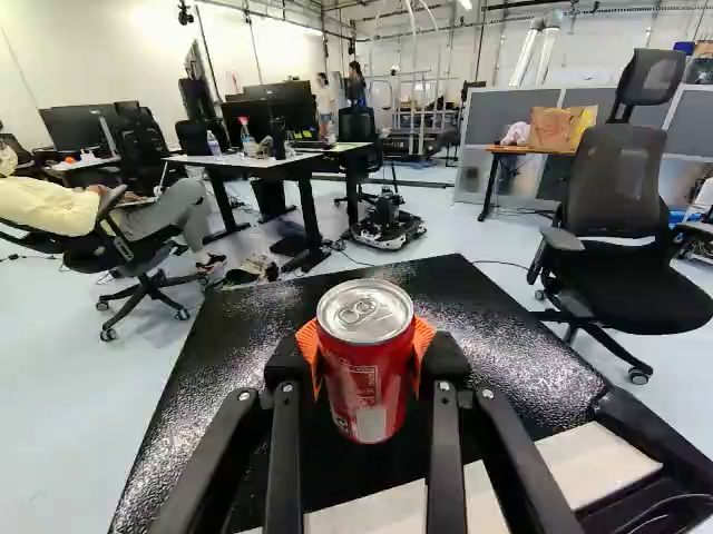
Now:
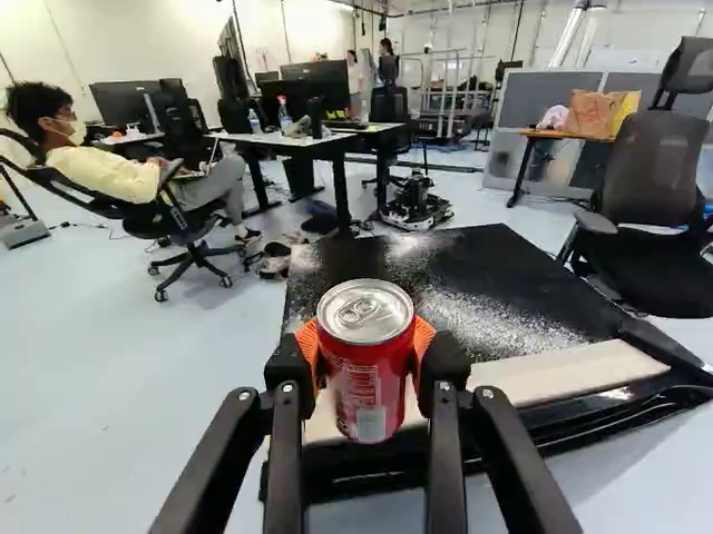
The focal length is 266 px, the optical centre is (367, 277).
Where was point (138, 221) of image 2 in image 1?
[79, 254]
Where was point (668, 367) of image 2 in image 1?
[660, 465]
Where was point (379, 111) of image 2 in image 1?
[347, 131]
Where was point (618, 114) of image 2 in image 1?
[578, 128]
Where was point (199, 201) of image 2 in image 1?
[149, 230]
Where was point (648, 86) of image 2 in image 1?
[605, 100]
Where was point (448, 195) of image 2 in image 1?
[419, 211]
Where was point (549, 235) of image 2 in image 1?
[521, 247]
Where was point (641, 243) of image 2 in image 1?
[609, 256]
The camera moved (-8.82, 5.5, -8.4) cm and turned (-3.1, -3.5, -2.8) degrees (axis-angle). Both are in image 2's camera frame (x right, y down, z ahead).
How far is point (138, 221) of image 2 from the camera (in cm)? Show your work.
In image 1: (79, 254)
Lens distortion: too large to triangulate
Estimated depth: about 137.6 cm
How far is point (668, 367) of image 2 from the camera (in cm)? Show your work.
In image 1: (660, 465)
Lens distortion: too large to triangulate
Estimated depth: about 28.5 cm
